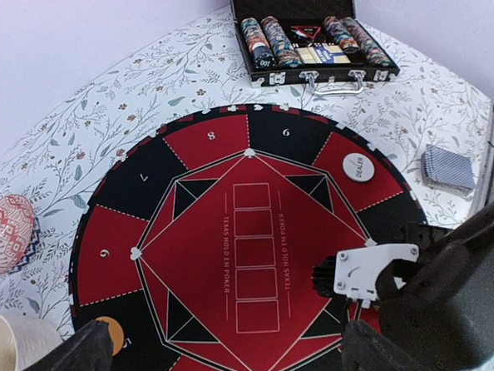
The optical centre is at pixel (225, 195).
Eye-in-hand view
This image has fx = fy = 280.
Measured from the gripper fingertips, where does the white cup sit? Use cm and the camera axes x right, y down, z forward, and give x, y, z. (-27.6, 13.3, 15.7)
